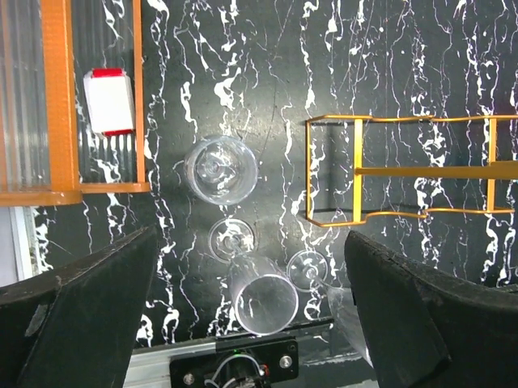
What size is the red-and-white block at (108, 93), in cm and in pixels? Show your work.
Actual span ≈ 8.1 cm
Opposite edges: (104, 68), (116, 135)
Apparent span = sqrt((116 - 104)^2 + (135 - 68)^2) = 68 px
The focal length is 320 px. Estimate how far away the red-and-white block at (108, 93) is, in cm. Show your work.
Depth = focal length * actual span / apparent span = 320 * 8.1 / 68 = 38.1 cm
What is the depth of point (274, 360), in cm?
50.0
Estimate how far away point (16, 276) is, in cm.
41.3
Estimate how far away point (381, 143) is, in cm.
49.4
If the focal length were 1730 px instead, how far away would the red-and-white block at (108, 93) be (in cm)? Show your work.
Depth = focal length * actual span / apparent span = 1730 * 8.1 / 68 = 206.1 cm
